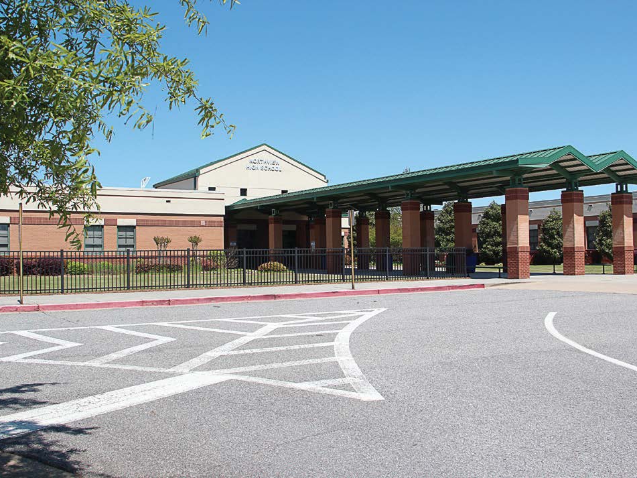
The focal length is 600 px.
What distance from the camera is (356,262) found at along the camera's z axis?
119 feet

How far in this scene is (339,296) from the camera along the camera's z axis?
65.1 feet

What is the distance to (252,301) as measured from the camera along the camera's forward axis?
1855 cm

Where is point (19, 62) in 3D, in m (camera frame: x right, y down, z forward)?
(-1.95, -1.15, 3.90)

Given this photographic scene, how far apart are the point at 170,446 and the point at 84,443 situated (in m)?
0.74

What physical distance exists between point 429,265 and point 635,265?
16696 millimetres

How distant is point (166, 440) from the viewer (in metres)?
5.03

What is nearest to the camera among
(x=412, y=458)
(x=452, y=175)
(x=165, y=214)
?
(x=412, y=458)

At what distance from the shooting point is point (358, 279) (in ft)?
86.9

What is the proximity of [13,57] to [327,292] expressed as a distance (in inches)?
676

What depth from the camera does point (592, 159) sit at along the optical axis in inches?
1083

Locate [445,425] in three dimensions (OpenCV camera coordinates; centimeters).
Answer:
(114, 167, 541)

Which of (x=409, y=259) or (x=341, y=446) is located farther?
(x=409, y=259)

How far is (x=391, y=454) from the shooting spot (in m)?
4.68

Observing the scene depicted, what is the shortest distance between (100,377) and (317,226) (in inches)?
1448

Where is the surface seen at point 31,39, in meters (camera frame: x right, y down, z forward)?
(-1.87, -1.29, 3.89)

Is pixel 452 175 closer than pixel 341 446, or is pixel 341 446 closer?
pixel 341 446

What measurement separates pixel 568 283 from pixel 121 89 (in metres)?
22.6

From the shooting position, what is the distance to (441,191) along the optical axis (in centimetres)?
3472

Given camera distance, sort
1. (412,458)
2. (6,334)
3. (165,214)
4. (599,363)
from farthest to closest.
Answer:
(165,214) → (6,334) → (599,363) → (412,458)

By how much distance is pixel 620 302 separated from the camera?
651 inches

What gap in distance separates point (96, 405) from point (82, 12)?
150 inches
